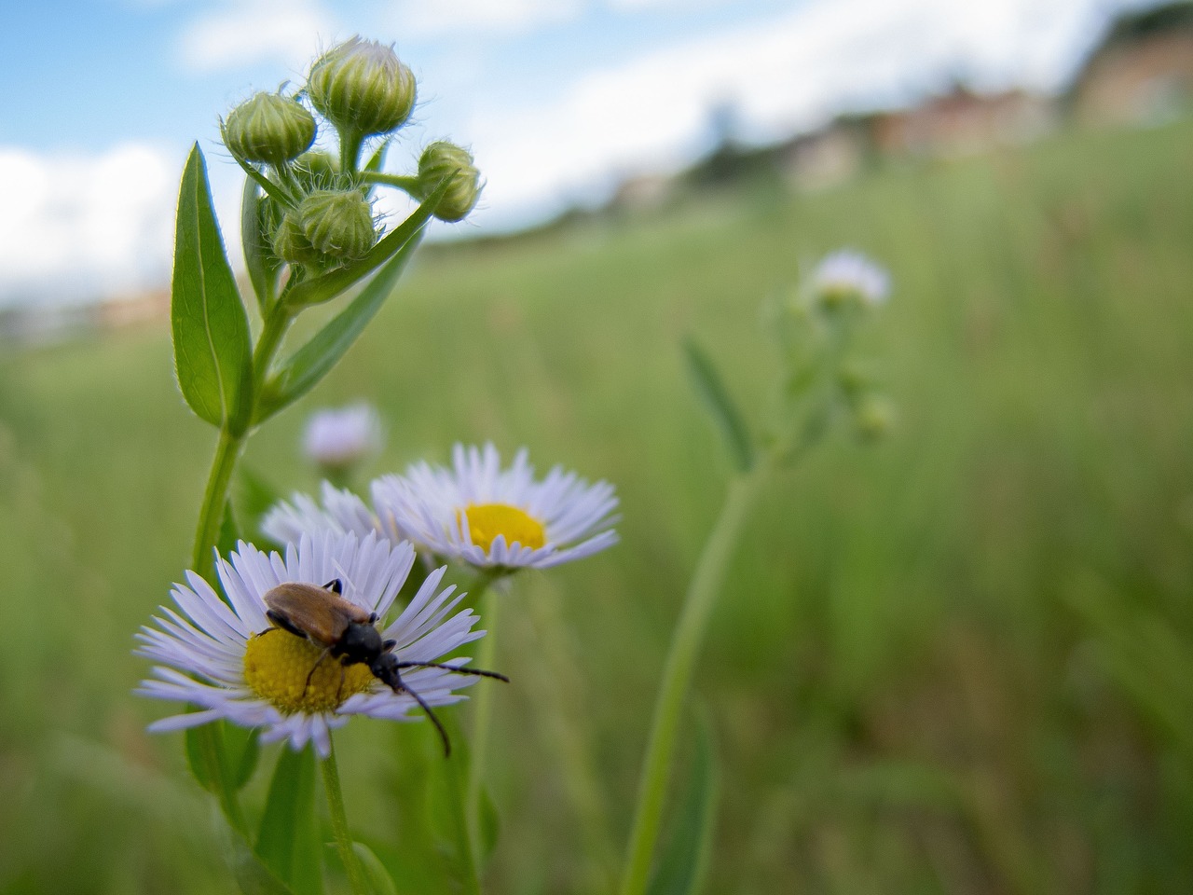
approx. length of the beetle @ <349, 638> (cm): 1.3
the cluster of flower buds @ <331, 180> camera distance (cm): 7.1
